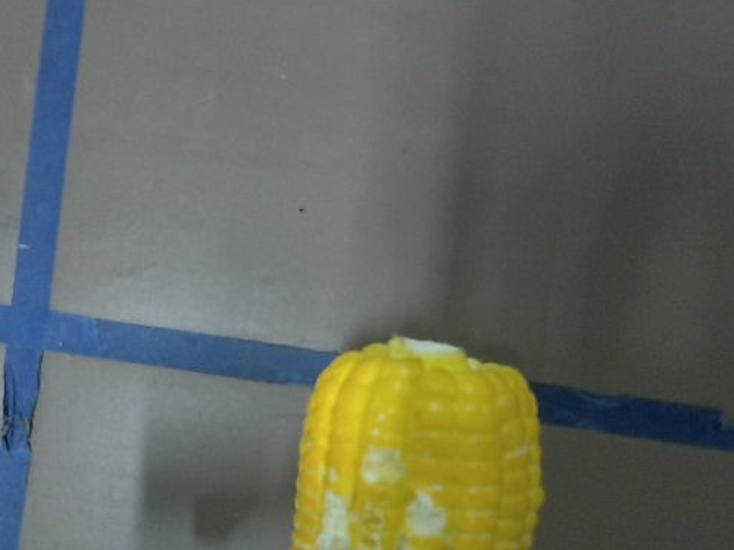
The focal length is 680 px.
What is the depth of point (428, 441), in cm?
12.4
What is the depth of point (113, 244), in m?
0.173
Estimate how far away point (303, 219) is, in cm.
17.1
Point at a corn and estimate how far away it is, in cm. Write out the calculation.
Location: (419, 488)
Endpoints: (295, 504), (532, 528)
Size in the image = sqrt((532 - 295)^2 + (528 - 504)^2) = 238 px
True size ≈ 4.7 cm
Distance = focal length * true size / size in the image = 680 * 4.7 / 238 = 13.4 cm
